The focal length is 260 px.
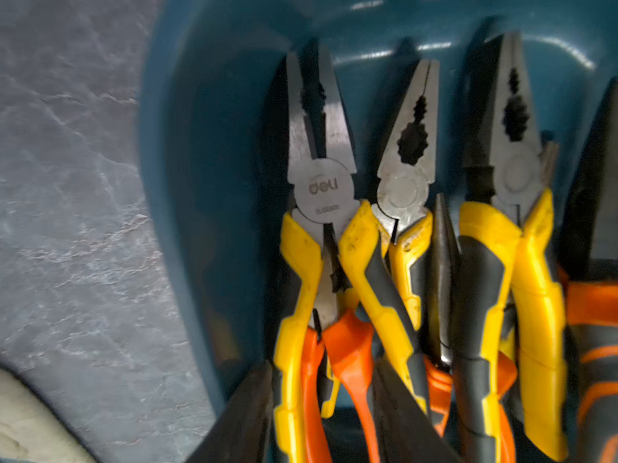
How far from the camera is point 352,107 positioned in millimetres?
107

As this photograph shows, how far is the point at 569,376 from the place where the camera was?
0.369 feet

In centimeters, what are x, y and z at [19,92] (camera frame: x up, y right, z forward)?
(5.5, -12.3, 11.3)

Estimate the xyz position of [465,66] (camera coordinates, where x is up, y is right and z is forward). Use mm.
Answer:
(59, 60, 97)

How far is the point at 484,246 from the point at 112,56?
0.16m

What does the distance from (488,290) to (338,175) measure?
7.2 cm

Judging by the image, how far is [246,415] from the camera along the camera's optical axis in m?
0.07

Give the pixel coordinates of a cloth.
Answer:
(3, 412)

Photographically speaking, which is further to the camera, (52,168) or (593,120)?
(52,168)

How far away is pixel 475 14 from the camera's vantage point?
0.09 m

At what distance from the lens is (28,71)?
0.11 meters

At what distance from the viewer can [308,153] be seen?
0.09m

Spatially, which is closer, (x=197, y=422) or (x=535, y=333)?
(x=535, y=333)

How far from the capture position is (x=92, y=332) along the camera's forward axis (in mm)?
164

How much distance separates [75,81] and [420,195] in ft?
0.49

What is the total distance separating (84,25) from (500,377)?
0.22m

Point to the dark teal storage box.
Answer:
(191, 160)

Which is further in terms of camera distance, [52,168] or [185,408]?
[185,408]

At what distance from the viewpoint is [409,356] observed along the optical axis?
9.7 cm
